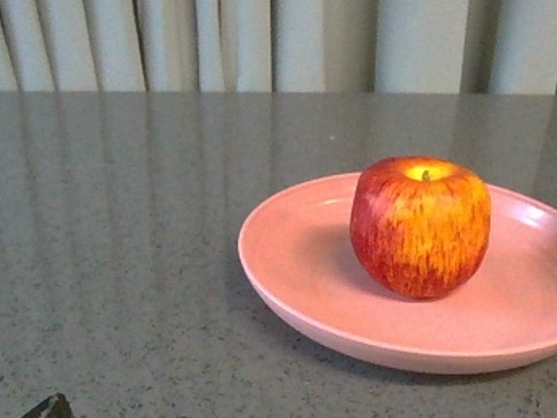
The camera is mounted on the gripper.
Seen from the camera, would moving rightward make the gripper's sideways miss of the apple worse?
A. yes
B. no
B
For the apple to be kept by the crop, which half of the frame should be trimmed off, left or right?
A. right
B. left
B
